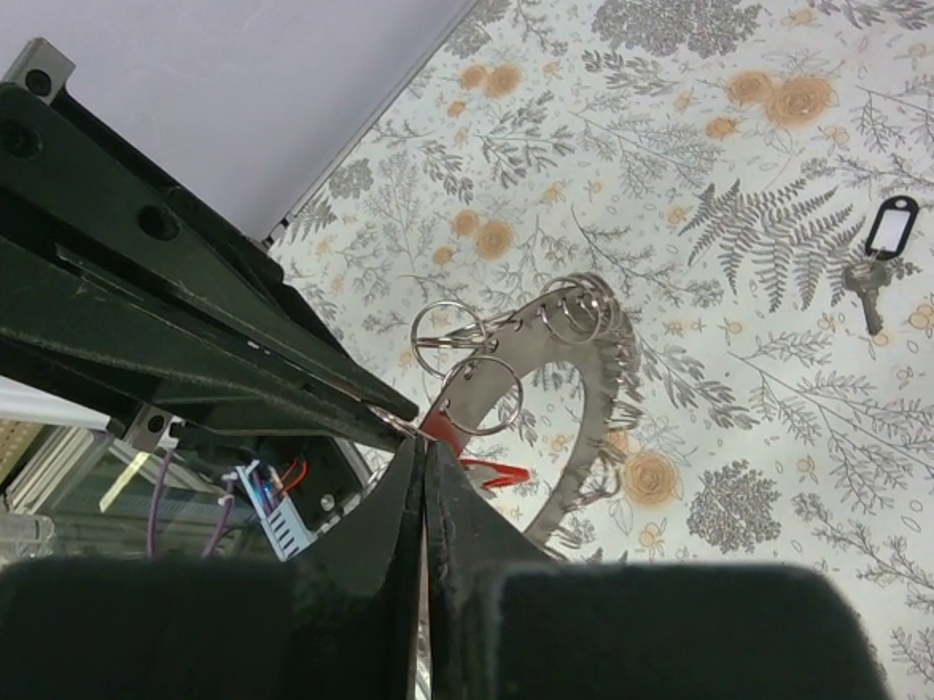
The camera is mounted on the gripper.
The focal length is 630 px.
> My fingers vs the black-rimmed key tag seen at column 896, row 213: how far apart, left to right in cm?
31.7cm right
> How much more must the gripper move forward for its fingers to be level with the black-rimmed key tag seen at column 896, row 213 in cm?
27.1cm
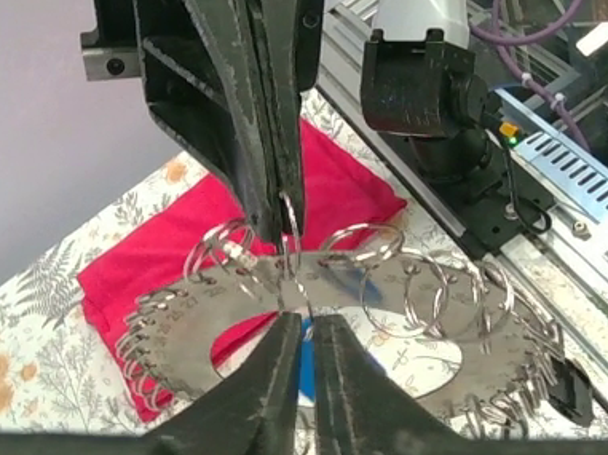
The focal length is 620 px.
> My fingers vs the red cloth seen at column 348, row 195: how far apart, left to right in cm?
3.3cm right
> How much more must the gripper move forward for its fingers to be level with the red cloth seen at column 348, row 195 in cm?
33.5cm
